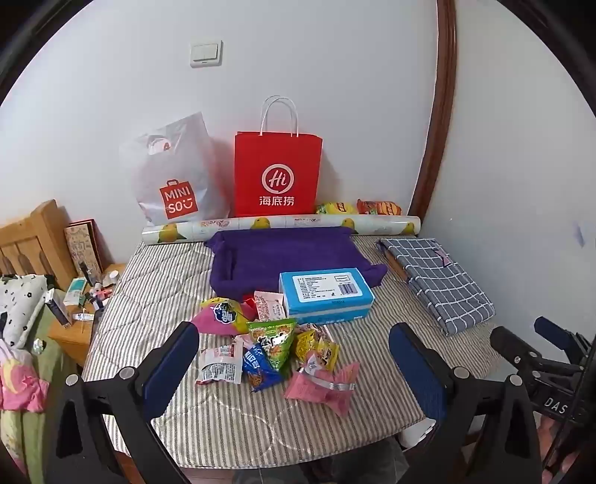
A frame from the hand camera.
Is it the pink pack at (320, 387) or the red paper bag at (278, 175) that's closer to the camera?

the pink pack

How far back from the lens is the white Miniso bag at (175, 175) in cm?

around 47.9 centimeters

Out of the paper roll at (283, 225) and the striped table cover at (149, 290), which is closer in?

the striped table cover

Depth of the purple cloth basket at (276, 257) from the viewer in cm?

around 54.7 centimeters

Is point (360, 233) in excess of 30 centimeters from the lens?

yes

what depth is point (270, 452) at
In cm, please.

around 21.0 centimeters

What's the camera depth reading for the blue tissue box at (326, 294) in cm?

around 37.8 centimeters

